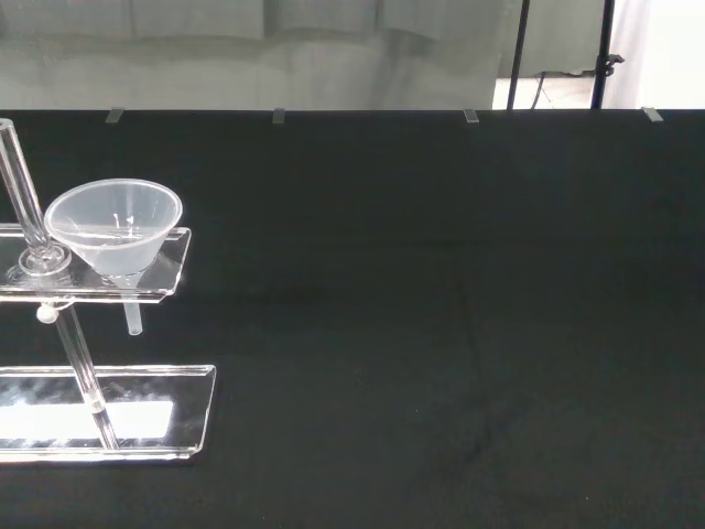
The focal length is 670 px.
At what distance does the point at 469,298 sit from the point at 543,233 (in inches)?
6.35

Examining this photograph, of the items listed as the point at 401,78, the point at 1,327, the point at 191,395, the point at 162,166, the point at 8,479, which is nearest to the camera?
the point at 8,479

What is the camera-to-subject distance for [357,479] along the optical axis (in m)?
0.560

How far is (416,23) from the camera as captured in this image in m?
1.373

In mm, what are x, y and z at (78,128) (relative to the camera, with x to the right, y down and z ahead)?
(-408, -203, 1002)

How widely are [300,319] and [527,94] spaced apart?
2.161 m

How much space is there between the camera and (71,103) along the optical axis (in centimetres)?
132.7

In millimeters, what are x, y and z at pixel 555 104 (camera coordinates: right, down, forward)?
(778, -629, 2634)

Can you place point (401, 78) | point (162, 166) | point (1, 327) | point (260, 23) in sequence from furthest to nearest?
point (401, 78) → point (260, 23) → point (162, 166) → point (1, 327)

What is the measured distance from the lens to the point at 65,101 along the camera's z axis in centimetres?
132.3

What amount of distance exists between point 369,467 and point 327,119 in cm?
62.3

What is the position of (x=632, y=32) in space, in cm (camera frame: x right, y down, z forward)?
(55.8, -47.1, 136.9)

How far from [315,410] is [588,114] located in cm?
72.7

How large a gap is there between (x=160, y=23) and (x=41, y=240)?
91.4 cm

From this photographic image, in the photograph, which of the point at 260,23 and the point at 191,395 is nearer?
the point at 191,395

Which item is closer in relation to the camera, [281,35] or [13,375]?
[13,375]

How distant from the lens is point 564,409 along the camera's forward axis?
2.043 ft

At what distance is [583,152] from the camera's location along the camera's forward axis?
0.987 m

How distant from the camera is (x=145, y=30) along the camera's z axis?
1.274 meters

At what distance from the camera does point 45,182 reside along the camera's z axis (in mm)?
889

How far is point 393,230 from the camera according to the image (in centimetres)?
82.8

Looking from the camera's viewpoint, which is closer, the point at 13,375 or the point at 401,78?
the point at 13,375

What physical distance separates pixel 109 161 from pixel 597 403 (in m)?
0.696
